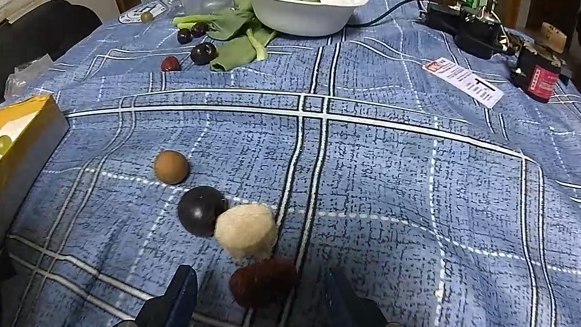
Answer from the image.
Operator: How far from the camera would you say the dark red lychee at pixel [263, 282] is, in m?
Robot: 0.119 m from the camera.
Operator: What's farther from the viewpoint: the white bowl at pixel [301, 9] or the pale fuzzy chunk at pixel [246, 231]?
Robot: The white bowl is farther.
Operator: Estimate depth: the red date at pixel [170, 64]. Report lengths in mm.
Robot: The depth is 274 mm.
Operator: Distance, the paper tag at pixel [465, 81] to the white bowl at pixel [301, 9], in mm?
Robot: Around 182 mm.
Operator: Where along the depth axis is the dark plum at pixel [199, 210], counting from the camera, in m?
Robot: 0.148 m from the camera.
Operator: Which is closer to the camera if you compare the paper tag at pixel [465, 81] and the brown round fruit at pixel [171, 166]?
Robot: Closer: the brown round fruit
